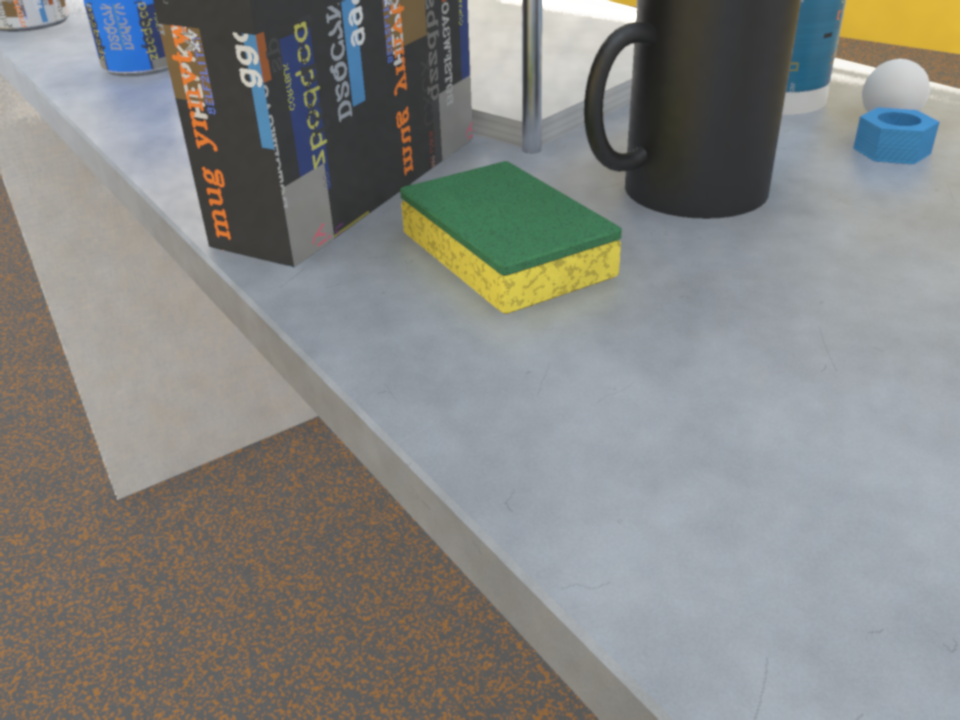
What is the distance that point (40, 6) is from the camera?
2.795ft

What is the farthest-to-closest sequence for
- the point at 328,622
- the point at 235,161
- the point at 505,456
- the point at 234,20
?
1. the point at 328,622
2. the point at 235,161
3. the point at 234,20
4. the point at 505,456

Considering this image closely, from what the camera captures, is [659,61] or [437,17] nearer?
[659,61]

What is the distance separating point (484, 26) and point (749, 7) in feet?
1.255

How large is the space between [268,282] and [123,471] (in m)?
1.053

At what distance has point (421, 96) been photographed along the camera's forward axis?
508 mm

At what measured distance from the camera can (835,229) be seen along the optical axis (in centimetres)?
45.7

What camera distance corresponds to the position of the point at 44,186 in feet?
3.634

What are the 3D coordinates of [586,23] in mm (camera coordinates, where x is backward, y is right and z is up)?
(-751, 90, 286)

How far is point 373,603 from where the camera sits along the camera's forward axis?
1192mm

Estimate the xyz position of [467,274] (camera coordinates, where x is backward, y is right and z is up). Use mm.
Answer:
(-413, -6, 40)

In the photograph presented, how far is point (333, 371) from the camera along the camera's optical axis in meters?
0.364

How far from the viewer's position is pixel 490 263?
15.33 inches

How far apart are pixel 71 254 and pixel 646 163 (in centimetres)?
93.5

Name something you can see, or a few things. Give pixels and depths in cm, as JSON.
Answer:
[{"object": "sponge", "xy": [511, 235], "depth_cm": 40.4}, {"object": "nut", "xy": [896, 135], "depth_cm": 51.7}]

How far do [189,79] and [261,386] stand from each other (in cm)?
107.0

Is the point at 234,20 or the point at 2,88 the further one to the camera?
the point at 2,88

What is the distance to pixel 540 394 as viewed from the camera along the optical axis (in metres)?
0.347
